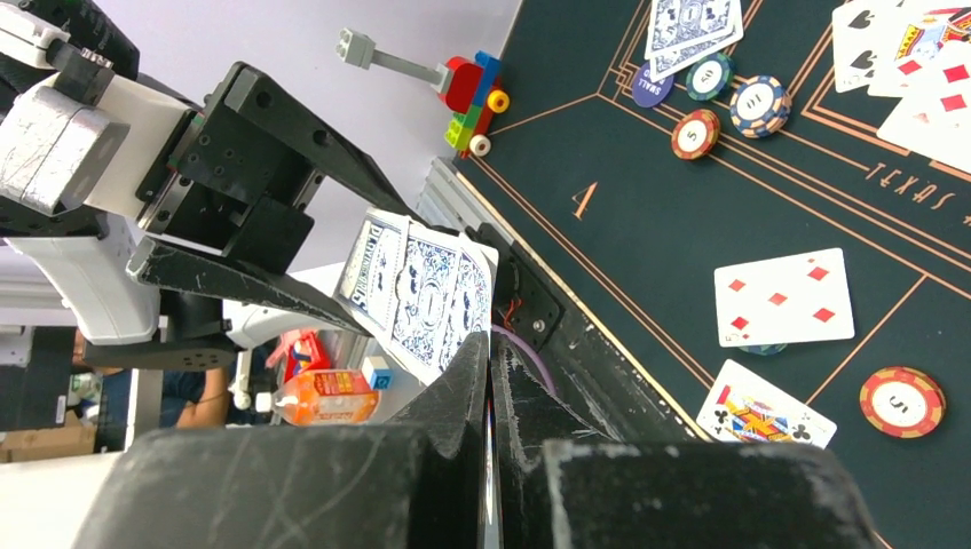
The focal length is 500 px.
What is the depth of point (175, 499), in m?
0.031
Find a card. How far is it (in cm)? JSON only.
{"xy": [780, 296], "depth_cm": 36.4}
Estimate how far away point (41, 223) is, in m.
0.307
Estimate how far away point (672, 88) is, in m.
0.460
